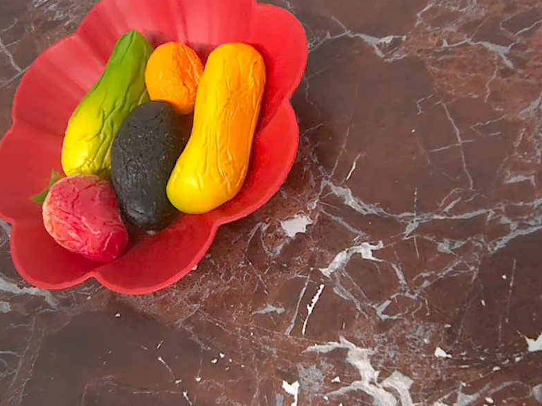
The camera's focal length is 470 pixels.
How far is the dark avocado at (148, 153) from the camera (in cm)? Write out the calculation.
True size ≈ 8.8 cm
Edge pixels: (137, 227), (156, 101)
Apparent size = sqrt((156 - 137)^2 + (227 - 101)^2) = 127 px
Depth = focal length * true size / apparent size = 470 * 8.8 / 127 = 32.6 cm
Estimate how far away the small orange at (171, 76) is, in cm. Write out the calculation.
True size ≈ 4.2 cm
Edge pixels: (166, 101), (179, 43)
Apparent size = sqrt((179 - 166)^2 + (101 - 43)^2) = 59 px
Depth = focal length * true size / apparent size = 470 * 4.2 / 59 = 33.5 cm
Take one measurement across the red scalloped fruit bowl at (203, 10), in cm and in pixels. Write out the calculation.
True size ≈ 24.6 cm
Edge pixels: (12, 257), (282, 9)
Apparent size = sqrt((282 - 12)^2 + (257 - 9)^2) = 367 px
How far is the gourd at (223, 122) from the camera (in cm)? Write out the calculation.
True size ≈ 11.9 cm
Edge pixels: (196, 213), (248, 45)
Apparent size = sqrt((248 - 196)^2 + (213 - 45)^2) = 176 px
Depth = focal length * true size / apparent size = 470 * 11.9 / 176 = 31.8 cm
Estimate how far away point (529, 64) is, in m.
0.313
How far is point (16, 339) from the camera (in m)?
0.362
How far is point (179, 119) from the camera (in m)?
0.352
